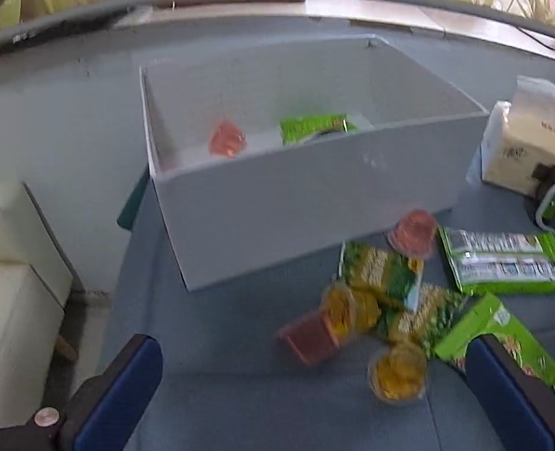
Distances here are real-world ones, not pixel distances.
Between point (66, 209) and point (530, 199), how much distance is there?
81.5 centimetres

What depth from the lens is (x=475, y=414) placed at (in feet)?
0.716

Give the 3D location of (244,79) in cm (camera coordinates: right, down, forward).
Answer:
(-4.0, -16.4, 39.5)

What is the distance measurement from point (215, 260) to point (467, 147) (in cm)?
24.3

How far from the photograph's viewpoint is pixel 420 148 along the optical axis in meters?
0.280

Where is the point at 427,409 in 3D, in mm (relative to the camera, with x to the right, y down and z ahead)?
(105, 133, 226)

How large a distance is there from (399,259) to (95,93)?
502mm

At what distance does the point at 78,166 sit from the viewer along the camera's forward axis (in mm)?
608

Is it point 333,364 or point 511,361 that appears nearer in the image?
point 511,361

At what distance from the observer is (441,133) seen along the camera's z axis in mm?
277

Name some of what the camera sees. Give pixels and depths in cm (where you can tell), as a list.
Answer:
- tissue pack [532,139]: 33.7 cm
- green seaweed pack [314,128]
- red jelly cup [226,139]: 40.4 cm
- white box [311,188]: 26.6 cm

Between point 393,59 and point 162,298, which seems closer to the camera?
point 162,298

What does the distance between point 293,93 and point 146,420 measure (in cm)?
37.6

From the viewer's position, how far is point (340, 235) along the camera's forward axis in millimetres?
323

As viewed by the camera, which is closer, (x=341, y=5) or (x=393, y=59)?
(x=393, y=59)

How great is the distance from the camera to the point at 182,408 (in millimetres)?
233

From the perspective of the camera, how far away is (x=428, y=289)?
277 mm

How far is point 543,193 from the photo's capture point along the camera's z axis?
330 millimetres
